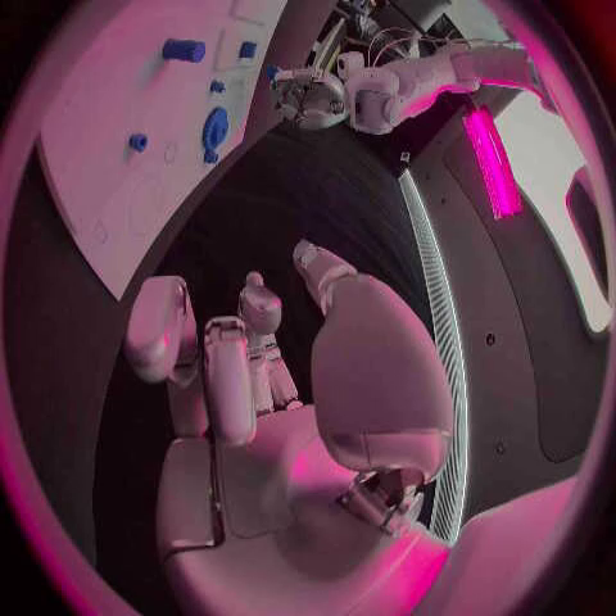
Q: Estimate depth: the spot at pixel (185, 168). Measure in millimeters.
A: 195 mm
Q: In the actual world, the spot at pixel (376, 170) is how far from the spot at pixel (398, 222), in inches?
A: 28 in
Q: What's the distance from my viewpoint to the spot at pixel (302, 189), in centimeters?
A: 94 cm
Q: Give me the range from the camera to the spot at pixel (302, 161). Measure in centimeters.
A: 104 cm
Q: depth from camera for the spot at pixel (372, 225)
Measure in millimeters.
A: 1210 mm
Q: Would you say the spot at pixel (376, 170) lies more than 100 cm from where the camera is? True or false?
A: true
